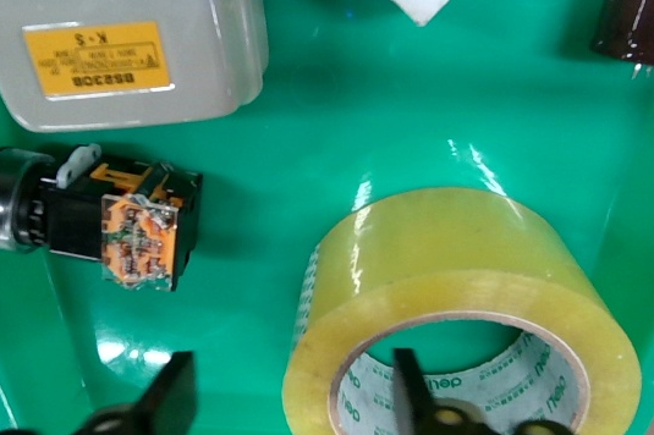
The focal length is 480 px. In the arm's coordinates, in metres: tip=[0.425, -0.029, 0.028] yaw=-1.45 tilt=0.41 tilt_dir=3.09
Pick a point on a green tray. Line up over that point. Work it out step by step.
Green tray: pixel (375, 106)
Where the gripper would land: (294, 370)
Gap right in the image: about 0.026 m
Gap up in the image: about 0.083 m
Image right, in the arm's axes = (cos(yaw), sin(yaw)) = (cos(-1.45), sin(-1.45)) = (0.121, -0.993)
Image up, in the arm's axes = (-sin(yaw), cos(yaw)) = (0.993, 0.121)
Move = gap right * image right + gap up * image up = 0.026 * (0.121, -0.993) + 0.083 * (0.993, 0.121) = (0.086, -0.016) m
Target = tip + move = (0.425, -0.029) + (0.086, -0.016) = (0.511, -0.045) m
Distance to move = sqrt(0.086^2 + (-0.016)^2) = 0.087 m
Lined up already (within 0.02 m)? 0.087 >= 0.02, so no
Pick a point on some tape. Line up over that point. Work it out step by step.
Tape: pixel (438, 253)
Where the gripper would land: (294, 370)
Gap right in the image: about 0.044 m
Gap up in the image: about 0.051 m
Image right, in the arm's axes = (cos(yaw), sin(yaw)) = (cos(-1.45), sin(-1.45)) = (0.121, -0.993)
Image up, in the arm's axes = (-sin(yaw), cos(yaw)) = (0.993, 0.121)
Move = gap right * image right + gap up * image up = 0.044 * (0.121, -0.993) + 0.051 * (0.993, 0.121) = (0.056, -0.038) m
Target = tip + move = (0.425, -0.029) + (0.056, -0.038) = (0.481, -0.067) m
Distance to move = sqrt(0.056^2 + (-0.038)^2) = 0.068 m
Lined up already (within 0.02 m)? 0.068 >= 0.02, so no
